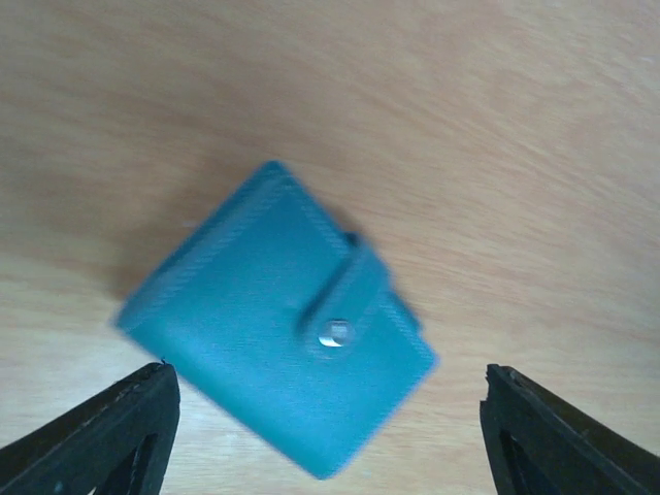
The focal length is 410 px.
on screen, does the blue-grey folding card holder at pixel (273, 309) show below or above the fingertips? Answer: In the picture, the blue-grey folding card holder at pixel (273, 309) is above the fingertips.
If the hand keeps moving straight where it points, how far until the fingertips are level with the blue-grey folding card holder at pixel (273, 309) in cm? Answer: About 3.8 cm.
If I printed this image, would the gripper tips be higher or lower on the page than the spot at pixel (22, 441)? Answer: The gripper tips are higher in the image.
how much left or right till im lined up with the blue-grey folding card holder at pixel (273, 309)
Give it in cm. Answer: Around 1.9 cm to the left.
